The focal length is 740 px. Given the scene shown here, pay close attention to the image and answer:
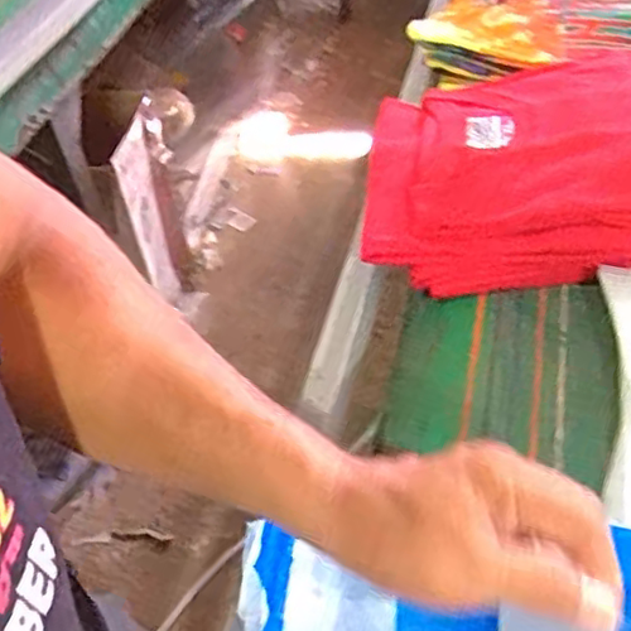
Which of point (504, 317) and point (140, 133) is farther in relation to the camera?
point (140, 133)

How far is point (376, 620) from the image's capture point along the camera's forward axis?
423mm

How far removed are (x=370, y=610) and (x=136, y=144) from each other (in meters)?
1.274

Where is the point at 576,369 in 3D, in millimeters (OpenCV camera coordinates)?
(188, 38, 536)

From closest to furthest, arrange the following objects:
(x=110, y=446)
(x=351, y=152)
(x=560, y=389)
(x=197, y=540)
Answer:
(x=110, y=446)
(x=560, y=389)
(x=197, y=540)
(x=351, y=152)

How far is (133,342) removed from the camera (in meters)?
0.360

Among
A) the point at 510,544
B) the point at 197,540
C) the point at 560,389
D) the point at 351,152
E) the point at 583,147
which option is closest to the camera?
the point at 510,544

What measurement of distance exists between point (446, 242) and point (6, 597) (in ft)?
1.417

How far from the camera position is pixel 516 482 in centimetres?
33.8

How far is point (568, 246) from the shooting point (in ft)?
1.858

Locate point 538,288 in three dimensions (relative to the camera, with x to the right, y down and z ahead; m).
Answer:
(0.176, -0.022, 0.584)

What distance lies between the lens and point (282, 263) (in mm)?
1906

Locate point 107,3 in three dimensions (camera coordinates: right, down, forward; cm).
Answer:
(-33.5, -50.4, 116.8)

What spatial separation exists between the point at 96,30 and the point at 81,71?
8.2 cm

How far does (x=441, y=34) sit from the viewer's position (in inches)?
29.97

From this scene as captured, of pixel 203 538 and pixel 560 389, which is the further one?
pixel 203 538

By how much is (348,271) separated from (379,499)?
0.310 m

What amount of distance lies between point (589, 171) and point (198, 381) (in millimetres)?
368

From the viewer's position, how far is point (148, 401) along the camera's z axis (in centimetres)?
35.9

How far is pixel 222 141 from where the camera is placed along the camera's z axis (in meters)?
2.231

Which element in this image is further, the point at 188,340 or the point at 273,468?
the point at 188,340

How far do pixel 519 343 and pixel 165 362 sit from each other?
30.0cm

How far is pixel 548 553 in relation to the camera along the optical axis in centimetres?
32.1
